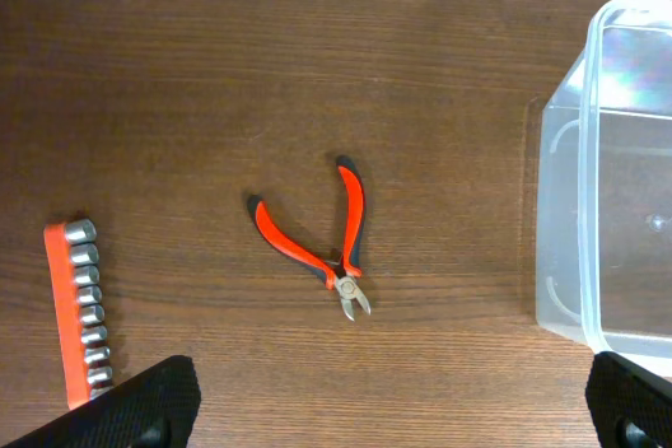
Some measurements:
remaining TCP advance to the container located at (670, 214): 19.9 cm
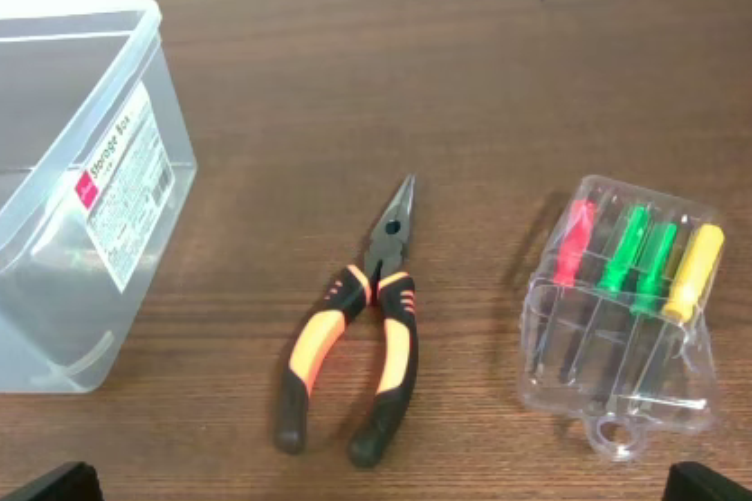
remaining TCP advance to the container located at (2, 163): 30.6 cm
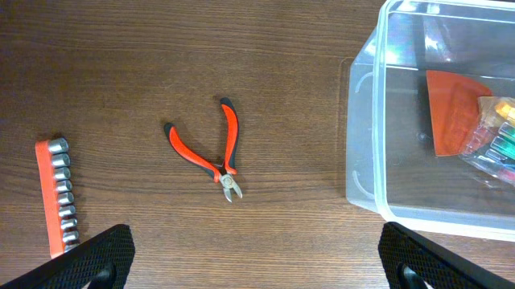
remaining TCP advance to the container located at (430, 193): 16.1 cm
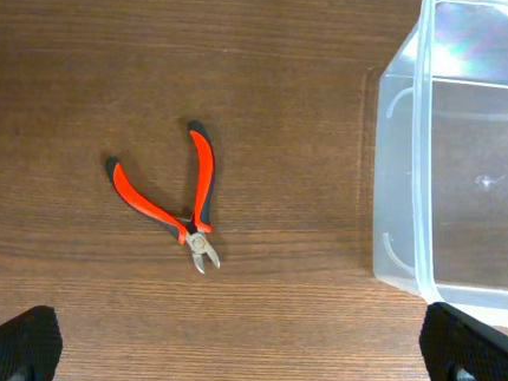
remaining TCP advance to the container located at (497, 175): 19.9 cm
